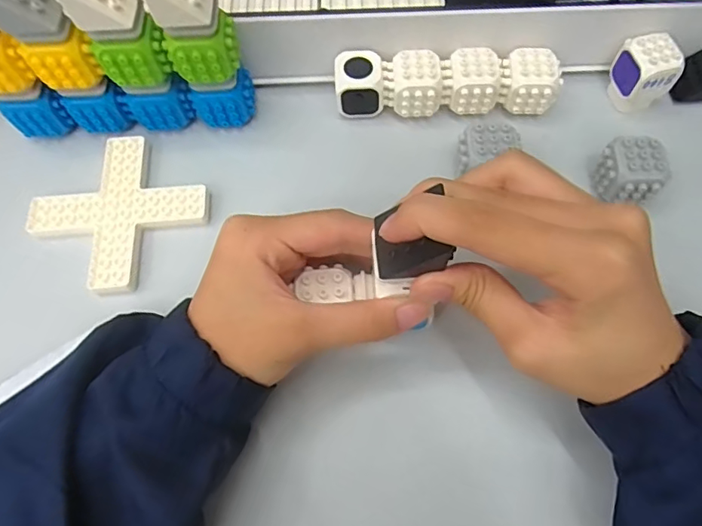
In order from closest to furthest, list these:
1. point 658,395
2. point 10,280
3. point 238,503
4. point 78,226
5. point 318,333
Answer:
point 658,395 → point 318,333 → point 238,503 → point 78,226 → point 10,280

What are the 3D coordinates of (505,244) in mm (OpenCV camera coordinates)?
(54, -6, 173)

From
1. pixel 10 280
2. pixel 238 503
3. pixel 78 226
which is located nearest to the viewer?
pixel 238 503

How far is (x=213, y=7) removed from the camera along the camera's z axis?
0.274m

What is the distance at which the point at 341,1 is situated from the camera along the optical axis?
32.1 centimetres

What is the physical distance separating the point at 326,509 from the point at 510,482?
9.3 cm

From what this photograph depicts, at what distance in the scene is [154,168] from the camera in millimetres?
338

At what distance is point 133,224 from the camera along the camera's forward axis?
0.312 m

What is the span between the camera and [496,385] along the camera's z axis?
27.2 cm

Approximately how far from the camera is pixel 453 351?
0.281m

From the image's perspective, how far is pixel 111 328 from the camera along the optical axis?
0.266 metres

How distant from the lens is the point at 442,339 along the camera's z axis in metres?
0.285

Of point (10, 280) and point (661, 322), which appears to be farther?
point (10, 280)

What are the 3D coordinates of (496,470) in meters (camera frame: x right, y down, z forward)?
(0.075, 0.106, 0.253)

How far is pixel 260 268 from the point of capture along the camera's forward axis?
227 mm

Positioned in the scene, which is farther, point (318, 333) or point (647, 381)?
point (318, 333)

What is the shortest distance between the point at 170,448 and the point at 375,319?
0.099 m

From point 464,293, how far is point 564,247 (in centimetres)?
5.0

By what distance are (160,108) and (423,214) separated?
8.48 inches

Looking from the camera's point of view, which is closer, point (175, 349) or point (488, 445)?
point (175, 349)

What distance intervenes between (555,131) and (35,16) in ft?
1.004

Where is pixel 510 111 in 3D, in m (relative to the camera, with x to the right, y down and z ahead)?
(0.107, -0.101, 0.331)

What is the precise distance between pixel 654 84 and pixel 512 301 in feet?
0.697
